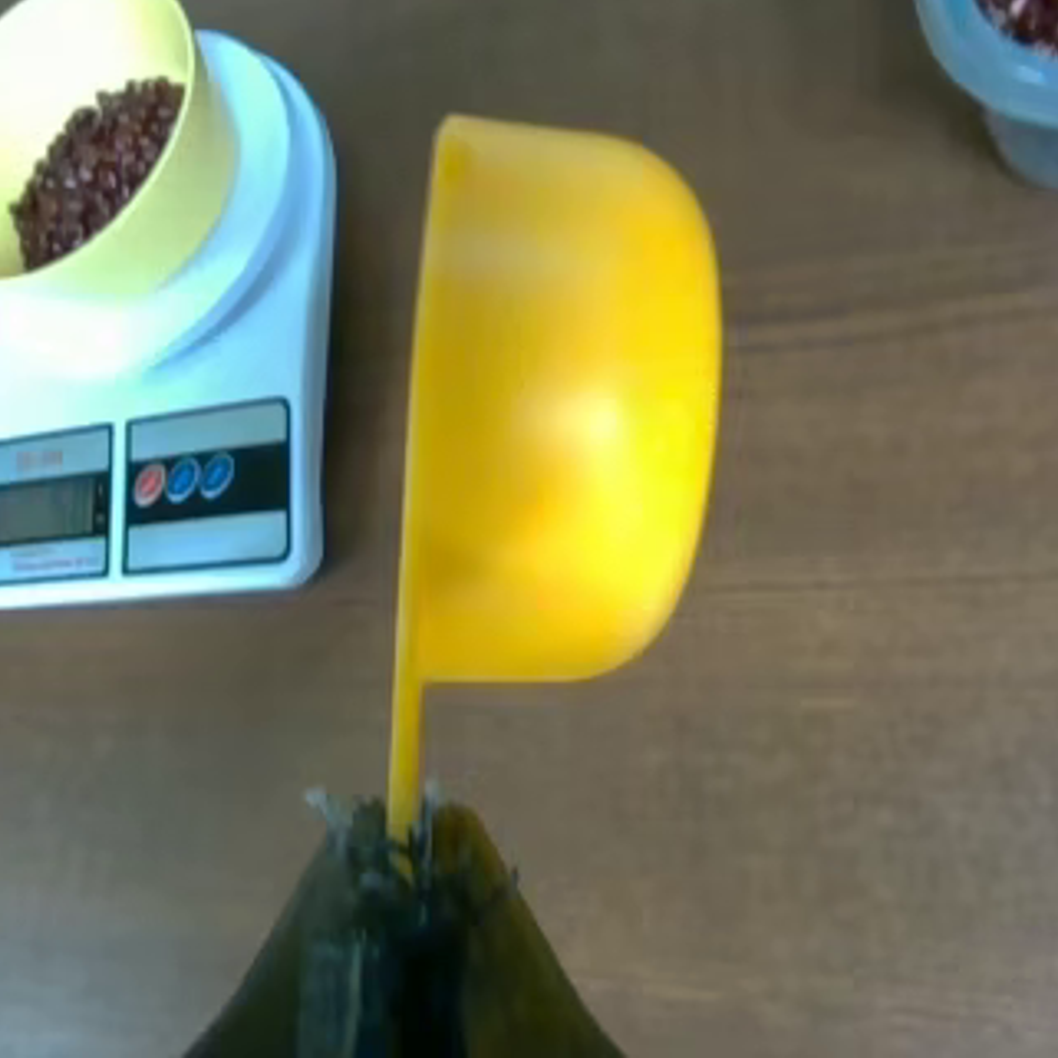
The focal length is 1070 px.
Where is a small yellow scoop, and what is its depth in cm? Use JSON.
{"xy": [568, 288], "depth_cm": 9.8}
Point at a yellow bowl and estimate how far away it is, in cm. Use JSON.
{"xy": [90, 37], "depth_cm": 39.1}
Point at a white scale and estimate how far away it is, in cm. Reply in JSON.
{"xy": [143, 443], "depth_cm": 38.1}
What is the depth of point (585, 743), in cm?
30.7
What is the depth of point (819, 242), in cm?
32.5
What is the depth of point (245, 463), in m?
0.362
